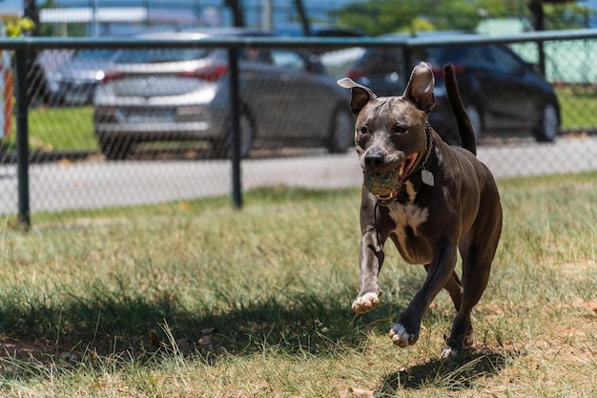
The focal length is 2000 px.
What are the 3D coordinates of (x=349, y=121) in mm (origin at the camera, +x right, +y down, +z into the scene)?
(596, -902, 23391)

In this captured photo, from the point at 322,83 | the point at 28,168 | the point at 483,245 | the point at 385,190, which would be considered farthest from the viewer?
the point at 322,83

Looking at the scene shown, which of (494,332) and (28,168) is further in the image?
(28,168)

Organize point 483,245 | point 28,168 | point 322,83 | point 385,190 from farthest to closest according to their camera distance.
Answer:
point 322,83 → point 28,168 → point 483,245 → point 385,190

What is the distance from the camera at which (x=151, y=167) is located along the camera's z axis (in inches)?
759

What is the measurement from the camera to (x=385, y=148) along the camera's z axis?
24.5ft

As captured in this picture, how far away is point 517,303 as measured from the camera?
9.85 metres

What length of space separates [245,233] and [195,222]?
3.96 feet

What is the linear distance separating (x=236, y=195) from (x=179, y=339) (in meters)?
8.77

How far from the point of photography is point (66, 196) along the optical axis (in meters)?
18.0

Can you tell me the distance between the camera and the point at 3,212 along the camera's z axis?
15789mm

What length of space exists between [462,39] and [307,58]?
7103mm

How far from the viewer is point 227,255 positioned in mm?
12891

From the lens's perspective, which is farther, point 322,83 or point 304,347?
point 322,83

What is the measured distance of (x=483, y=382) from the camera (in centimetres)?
799

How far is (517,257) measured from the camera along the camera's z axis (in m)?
11.6

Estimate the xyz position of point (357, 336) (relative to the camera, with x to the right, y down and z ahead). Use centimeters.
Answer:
(27, 63, 922)

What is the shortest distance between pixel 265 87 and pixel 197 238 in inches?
327

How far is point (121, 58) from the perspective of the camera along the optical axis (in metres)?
20.9

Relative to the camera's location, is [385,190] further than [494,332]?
No

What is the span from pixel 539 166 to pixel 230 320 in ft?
34.6

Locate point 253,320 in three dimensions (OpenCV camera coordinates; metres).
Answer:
(-0.22, 0.60, 9.94)

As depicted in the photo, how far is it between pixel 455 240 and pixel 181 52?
1402 centimetres
